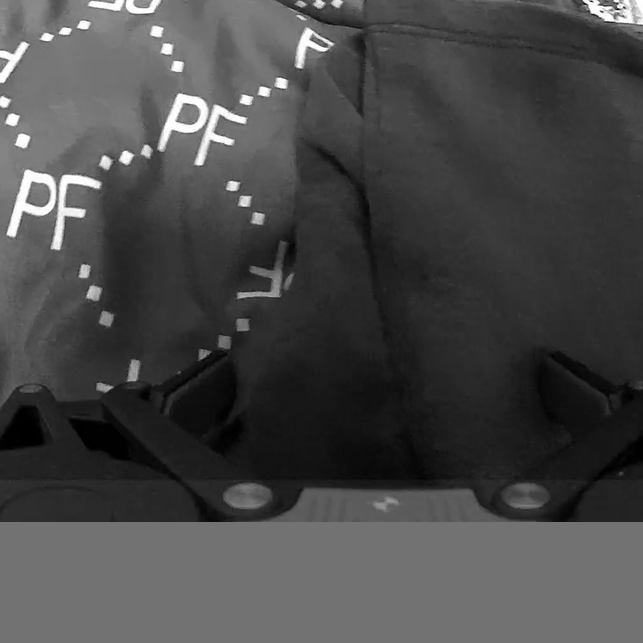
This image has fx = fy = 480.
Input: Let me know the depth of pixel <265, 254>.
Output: 17.5 cm
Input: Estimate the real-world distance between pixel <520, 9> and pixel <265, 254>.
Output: 13.4 cm
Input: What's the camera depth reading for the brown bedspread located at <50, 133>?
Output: 14.9 cm
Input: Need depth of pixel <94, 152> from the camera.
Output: 15.6 cm
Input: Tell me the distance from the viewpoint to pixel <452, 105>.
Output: 16.2 cm
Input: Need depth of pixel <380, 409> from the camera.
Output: 14.6 cm
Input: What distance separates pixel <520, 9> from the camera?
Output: 14.8 cm
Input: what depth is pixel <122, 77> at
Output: 16.8 cm
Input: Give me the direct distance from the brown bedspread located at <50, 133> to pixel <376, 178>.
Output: 12.2 cm
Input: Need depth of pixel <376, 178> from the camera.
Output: 16.3 cm
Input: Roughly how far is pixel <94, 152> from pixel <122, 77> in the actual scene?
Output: 3.6 cm
